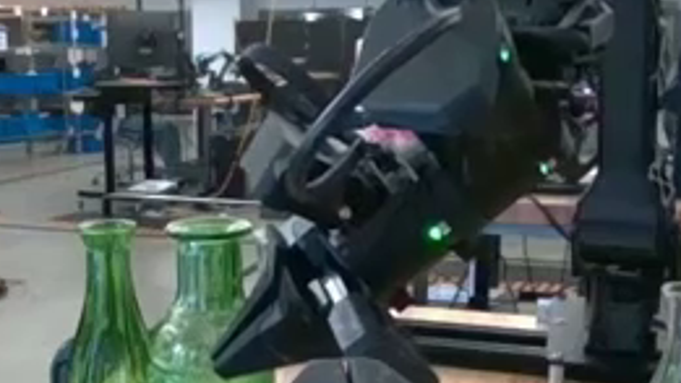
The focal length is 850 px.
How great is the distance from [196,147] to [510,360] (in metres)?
4.654

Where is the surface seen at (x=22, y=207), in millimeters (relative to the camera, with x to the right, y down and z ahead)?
(-1989, 99, 5145)

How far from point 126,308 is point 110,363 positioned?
0.036 m

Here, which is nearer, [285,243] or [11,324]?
[285,243]

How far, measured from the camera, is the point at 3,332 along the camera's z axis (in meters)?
3.557

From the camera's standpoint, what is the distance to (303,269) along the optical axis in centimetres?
43.1

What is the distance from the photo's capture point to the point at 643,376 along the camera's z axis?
719 mm

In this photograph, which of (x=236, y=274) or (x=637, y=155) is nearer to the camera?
(x=236, y=274)

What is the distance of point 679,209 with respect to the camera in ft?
2.357

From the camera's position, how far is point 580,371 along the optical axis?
0.741 meters

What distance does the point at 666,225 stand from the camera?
68.1 centimetres

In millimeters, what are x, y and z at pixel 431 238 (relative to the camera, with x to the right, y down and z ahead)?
(43, 23, 410)

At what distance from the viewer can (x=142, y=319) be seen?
1.714 feet

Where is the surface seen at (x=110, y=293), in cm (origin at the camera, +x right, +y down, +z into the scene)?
(-14.3, 6.4, 51.4)

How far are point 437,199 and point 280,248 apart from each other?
0.089 metres

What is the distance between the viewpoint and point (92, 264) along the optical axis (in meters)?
0.515

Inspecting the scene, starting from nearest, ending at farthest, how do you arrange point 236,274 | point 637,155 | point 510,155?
point 510,155
point 236,274
point 637,155

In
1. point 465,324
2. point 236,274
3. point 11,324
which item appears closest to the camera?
point 236,274

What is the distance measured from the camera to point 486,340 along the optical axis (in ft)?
2.701

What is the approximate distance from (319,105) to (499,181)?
9.2 centimetres

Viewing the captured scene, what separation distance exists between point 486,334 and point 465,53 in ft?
1.724

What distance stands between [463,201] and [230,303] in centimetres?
16.8

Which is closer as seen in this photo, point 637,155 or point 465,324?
point 637,155
